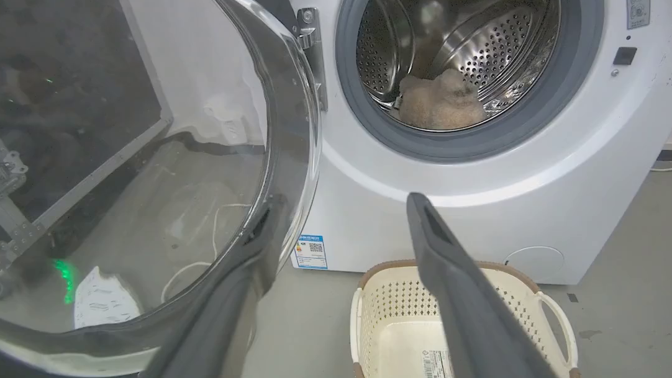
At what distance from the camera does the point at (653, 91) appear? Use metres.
Roughly 0.352 m
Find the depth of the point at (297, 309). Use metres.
Roughly 0.658 m
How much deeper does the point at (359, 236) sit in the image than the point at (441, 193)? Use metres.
Roughly 0.082 m
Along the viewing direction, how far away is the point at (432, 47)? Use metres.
Roughly 0.726 m
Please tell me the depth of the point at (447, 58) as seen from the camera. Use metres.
Roughly 0.725 m
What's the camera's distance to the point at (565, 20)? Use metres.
Roughly 0.355 m
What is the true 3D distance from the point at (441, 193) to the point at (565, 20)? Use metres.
Roughly 0.300 m
